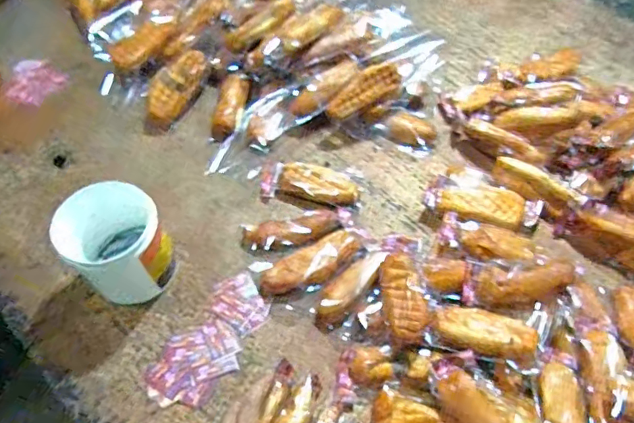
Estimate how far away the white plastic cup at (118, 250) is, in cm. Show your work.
Endpoints: (50, 243), (172, 243)
True size ≈ 14.7 cm
Size in pixels = 172 − 50 = 122 px
Focal length ≈ 500 px
Distance from the camera = focal length × true size ÷ size in pixels = 500 × 14.7 ÷ 122 = 60.2 cm
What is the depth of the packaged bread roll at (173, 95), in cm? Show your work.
Endpoints: (206, 56), (145, 126)
True size ≈ 15.0 cm
Size in pixels = √((206 − 145)² + (126 − 56)²) = 93 px
Distance from the camera = focal length × true size ÷ size in pixels = 500 × 15.0 ÷ 93 = 80.6 cm
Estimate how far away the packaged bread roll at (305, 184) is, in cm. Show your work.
Endpoints: (261, 177), (359, 189)
True size ≈ 14.9 cm
Size in pixels = √((359 − 261)² + (189 − 177)²) = 99 px
Distance from the camera = focal length × true size ÷ size in pixels = 500 × 14.9 ÷ 99 = 75.3 cm
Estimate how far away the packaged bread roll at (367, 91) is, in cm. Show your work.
Endpoints: (325, 110), (399, 73)
True size ≈ 13.4 cm
Size in pixels = √((399 − 325)² + (110 − 73)²) = 83 px
Distance from the camera = focal length × true size ÷ size in pixels = 500 × 13.4 ÷ 83 = 80.7 cm
